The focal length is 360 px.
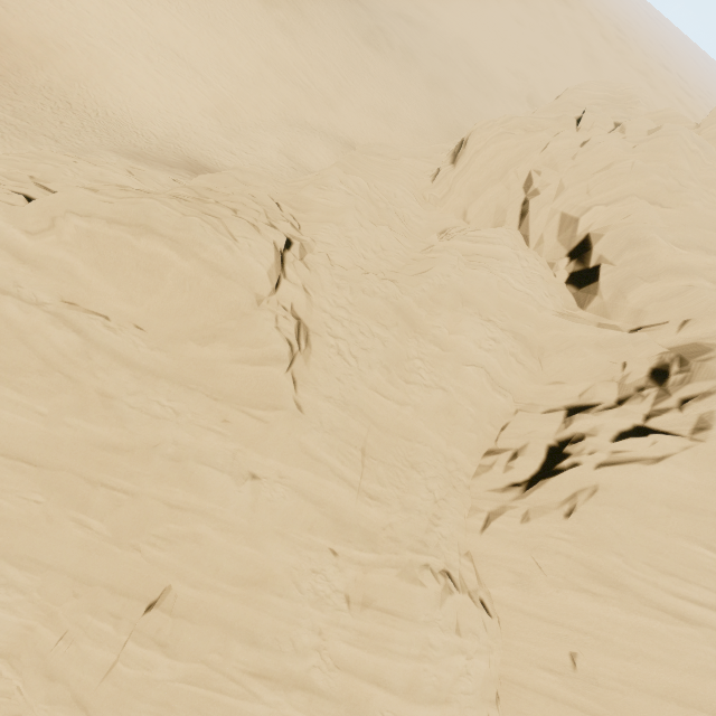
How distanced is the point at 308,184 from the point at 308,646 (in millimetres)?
18854

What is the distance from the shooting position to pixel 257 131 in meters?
32.8

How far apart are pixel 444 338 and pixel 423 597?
950 centimetres

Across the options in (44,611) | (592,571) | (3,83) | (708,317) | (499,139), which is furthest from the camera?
(3,83)

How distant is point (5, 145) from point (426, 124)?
4445cm

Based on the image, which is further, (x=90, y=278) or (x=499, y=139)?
(x=499, y=139)

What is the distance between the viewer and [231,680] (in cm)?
1018

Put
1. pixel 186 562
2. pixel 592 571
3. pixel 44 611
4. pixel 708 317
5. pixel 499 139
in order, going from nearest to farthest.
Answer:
1. pixel 186 562
2. pixel 592 571
3. pixel 44 611
4. pixel 708 317
5. pixel 499 139

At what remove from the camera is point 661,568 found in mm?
11242

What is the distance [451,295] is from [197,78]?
31.9 m

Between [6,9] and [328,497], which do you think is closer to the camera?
[328,497]

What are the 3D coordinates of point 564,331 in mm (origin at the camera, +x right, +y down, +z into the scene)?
(9378, -1195, 16266)

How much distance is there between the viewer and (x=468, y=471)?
50.0ft

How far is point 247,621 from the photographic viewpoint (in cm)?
1054

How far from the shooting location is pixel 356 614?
11.2m

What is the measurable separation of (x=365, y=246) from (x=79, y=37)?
31139 mm

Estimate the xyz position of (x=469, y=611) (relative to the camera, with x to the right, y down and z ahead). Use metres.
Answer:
(3.75, 8.53, 12.05)

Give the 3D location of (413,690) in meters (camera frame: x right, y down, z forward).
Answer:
(1.60, 9.65, 10.38)

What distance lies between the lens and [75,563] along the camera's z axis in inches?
508

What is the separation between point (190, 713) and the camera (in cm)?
1007

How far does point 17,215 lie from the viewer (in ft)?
39.5

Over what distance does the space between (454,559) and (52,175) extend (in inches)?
946

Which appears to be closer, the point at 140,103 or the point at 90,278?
the point at 90,278
